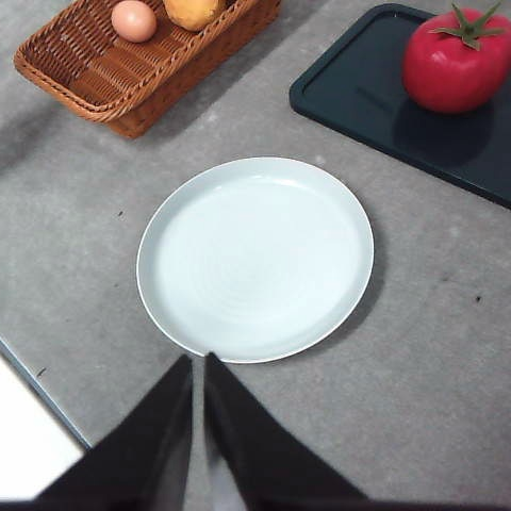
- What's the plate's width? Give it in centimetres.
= 18.4
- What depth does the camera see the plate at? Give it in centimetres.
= 38.7
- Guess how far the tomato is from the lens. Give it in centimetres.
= 35.6
